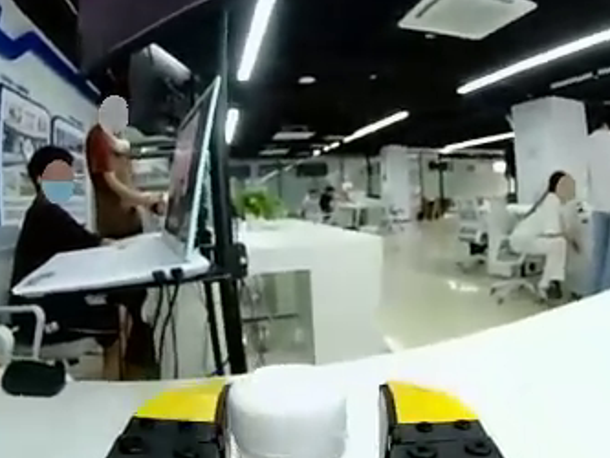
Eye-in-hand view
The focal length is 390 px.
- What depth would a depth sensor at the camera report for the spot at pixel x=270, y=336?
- Measured from the camera, the spot at pixel x=270, y=336 is 2.41 metres away.
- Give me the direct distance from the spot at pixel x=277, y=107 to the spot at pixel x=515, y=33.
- Between the spot at pixel x=277, y=107 and the spot at pixel x=515, y=33, the distance is 3.20 metres.
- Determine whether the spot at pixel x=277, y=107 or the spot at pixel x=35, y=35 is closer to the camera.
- Of the spot at pixel x=277, y=107 and the spot at pixel x=35, y=35, the lower depth value goes to the spot at pixel x=35, y=35.
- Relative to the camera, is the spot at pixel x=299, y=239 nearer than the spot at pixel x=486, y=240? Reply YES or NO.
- YES
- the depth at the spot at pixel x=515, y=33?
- In camera coordinates, the spot at pixel x=515, y=33 has a depth of 3.37 metres.
